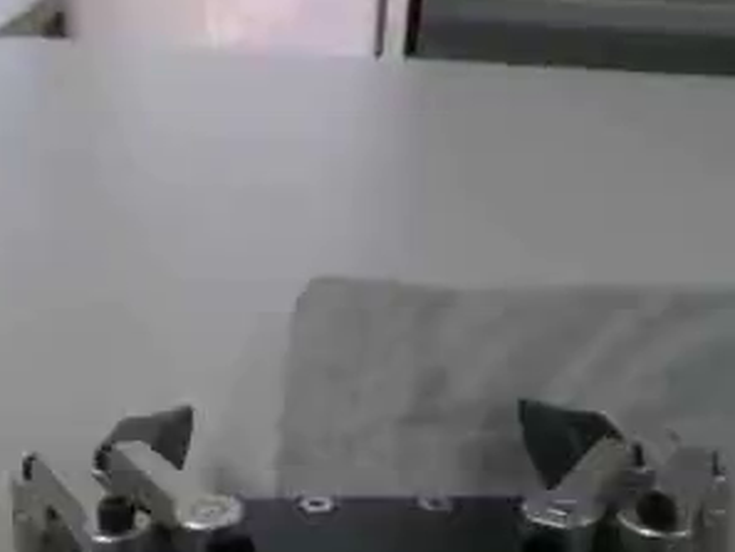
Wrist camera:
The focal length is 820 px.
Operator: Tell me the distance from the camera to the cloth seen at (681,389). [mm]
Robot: 278 mm
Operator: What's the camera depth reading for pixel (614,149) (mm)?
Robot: 464 mm
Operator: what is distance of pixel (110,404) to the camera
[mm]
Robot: 249 mm
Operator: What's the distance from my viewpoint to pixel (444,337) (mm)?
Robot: 294 mm
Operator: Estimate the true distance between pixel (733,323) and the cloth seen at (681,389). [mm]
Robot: 49 mm
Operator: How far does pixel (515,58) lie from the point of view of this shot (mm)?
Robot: 1501 mm
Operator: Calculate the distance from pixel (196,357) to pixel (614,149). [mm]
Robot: 290 mm
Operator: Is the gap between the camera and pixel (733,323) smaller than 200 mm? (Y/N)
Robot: N
